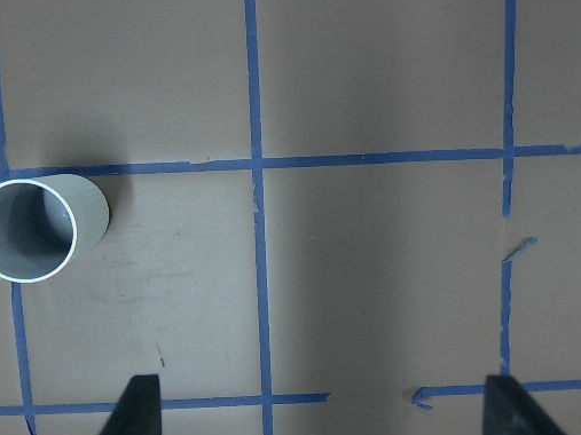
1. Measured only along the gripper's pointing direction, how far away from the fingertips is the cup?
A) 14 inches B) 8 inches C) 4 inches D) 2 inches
A)
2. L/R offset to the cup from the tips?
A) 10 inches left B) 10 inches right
A)
